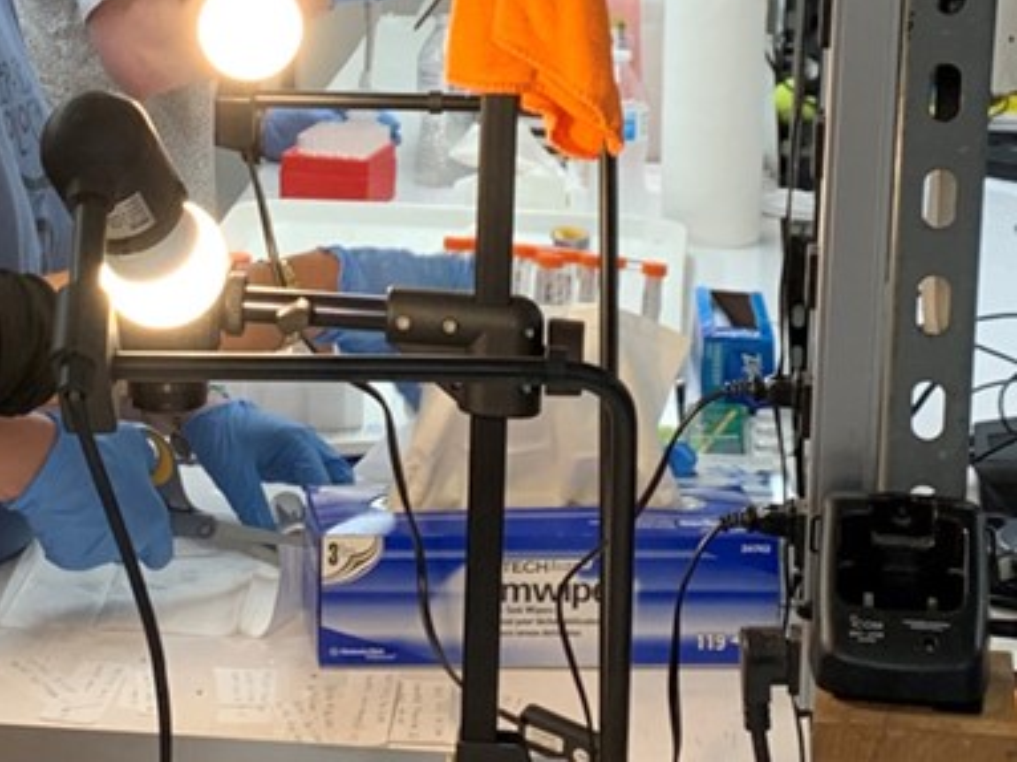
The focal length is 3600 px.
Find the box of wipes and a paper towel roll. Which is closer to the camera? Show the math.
Box of wipes: pixel (529, 582), depth ~ 235.9 cm
Paper towel roll: pixel (715, 107), depth ~ 363.2 cm
Depths: 235.9 < 363.2
Closer: box of wipes
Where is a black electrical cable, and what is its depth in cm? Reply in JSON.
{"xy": [394, 460], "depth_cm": 219.5}
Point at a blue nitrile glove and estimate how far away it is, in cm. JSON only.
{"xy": [258, 455], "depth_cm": 263.7}
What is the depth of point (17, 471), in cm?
238.2
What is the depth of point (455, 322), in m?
1.802
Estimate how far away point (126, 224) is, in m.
1.777
